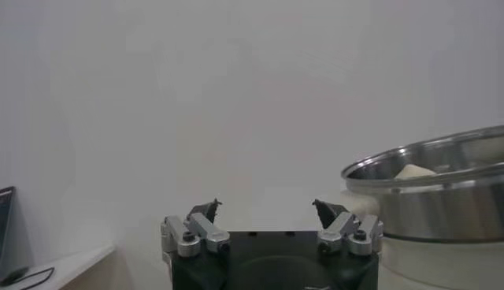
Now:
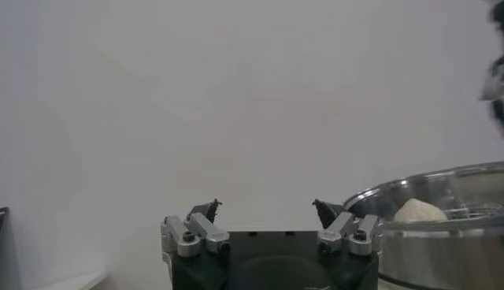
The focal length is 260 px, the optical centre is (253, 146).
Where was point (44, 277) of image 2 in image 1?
[54, 252]
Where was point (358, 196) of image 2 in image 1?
[358, 164]
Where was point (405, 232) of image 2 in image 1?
[401, 189]
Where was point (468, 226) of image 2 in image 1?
[460, 179]
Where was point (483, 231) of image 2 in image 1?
[474, 182]
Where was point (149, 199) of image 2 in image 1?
[152, 176]
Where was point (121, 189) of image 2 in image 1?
[124, 166]
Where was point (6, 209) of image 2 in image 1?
[12, 188]
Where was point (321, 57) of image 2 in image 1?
[321, 31]
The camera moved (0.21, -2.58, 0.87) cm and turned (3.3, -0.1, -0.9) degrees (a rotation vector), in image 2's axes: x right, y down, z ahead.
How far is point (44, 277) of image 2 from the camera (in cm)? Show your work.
Match in image 1: (54, 252)
Lens distortion: small
Corrected for the turn = (54, 252) rotated by (-3.3, 0.1, 0.9) degrees = (48, 266)
Shift in y = 266 - 277 = -11 px
Pixels from centre = 266 - 146 = 120 px
Depth = (focal length * move down - pixels from centre * move ahead) / shift = (260 * (-2.58) - 120 * 0.87) / (-11) = (-670.8 - 104.4) / (-11) = -775.2 / (-11) = 70.5 cm
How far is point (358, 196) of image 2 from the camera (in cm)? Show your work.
Match in image 1: (358, 164)
Lens distortion: small
Corrected for the turn = (358, 164) rotated by (-3.3, 0.1, 0.9) degrees = (359, 181)
Shift in y = 181 - 196 = -15 px
Pixels from centre = 181 - 146 = 35 px
Depth = (focal length * move down - pixels from centre * move ahead) / shift = (260 * (-2.58) - 35 * 0.87) / (-15) = (-670.8 - 30.45) / (-15) = -701.25 / (-15) = 46.8 cm
